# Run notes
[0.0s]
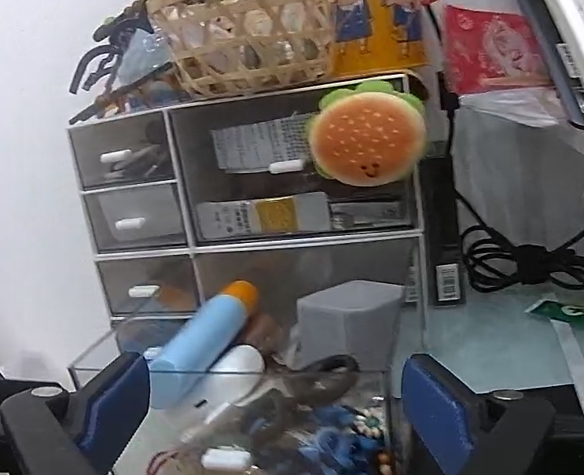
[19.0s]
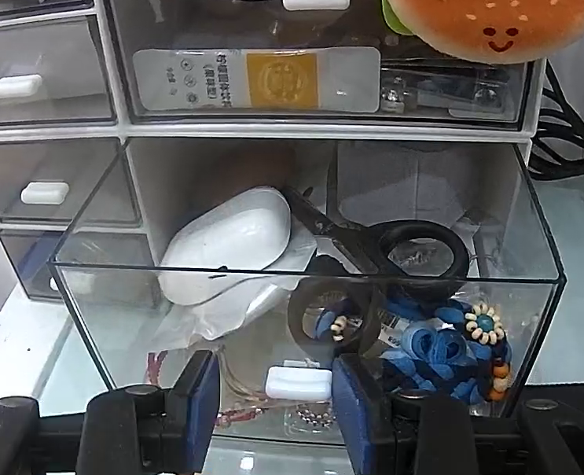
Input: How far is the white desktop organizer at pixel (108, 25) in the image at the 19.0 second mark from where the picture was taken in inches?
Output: roughly 7.2 inches
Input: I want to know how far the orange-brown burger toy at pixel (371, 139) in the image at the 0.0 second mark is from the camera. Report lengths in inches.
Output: roughly 11.9 inches
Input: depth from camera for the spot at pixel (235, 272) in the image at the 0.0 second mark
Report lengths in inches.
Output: roughly 15.0 inches
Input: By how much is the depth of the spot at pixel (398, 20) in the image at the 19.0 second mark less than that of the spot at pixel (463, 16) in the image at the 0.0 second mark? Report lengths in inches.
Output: 6.4 inches
